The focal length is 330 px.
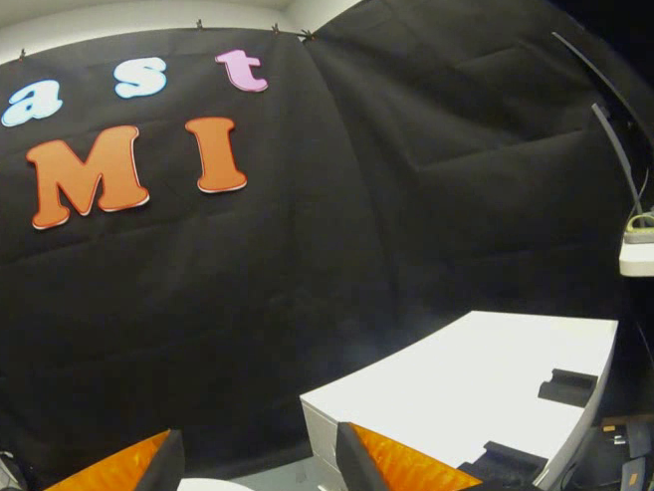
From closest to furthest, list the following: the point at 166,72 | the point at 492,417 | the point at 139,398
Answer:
the point at 492,417, the point at 139,398, the point at 166,72

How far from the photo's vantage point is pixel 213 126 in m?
1.066

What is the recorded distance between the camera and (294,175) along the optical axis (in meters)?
1.194

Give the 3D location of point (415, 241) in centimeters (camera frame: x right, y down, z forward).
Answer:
(32.9, -2.6, 118.4)

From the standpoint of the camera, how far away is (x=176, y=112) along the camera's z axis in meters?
1.006

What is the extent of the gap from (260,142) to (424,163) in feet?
1.938

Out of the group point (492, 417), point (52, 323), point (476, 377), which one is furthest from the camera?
point (52, 323)

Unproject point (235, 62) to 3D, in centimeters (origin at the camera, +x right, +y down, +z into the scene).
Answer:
(-32.5, -93.9, 117.3)

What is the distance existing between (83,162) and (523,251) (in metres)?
1.389

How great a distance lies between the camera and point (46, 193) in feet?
2.433

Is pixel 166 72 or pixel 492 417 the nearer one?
pixel 492 417

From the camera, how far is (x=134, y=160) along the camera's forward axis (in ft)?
2.977

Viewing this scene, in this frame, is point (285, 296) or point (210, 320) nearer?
point (210, 320)

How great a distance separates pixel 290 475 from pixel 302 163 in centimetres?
141.0

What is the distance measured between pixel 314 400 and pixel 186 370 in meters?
0.662

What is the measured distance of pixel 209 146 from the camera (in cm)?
104.6

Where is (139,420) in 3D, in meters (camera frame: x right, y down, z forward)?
(-0.618, 0.670, 0.815)

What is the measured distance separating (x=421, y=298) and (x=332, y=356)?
1.392ft

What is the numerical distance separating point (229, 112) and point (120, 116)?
39.8 cm

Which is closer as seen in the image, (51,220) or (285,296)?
(51,220)

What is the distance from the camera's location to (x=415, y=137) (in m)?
1.107

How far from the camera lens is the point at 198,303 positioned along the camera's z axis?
3.138 feet

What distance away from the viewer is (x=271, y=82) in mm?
1237
